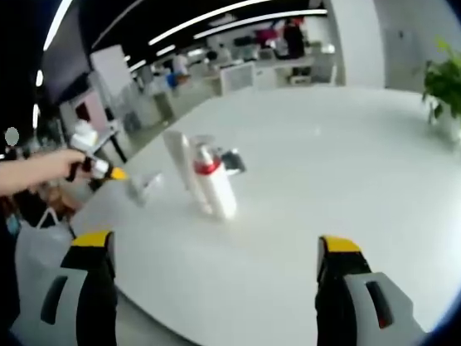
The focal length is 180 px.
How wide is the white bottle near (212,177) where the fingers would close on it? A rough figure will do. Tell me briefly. Just about 48mm.
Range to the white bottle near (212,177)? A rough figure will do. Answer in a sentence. That's 266mm.
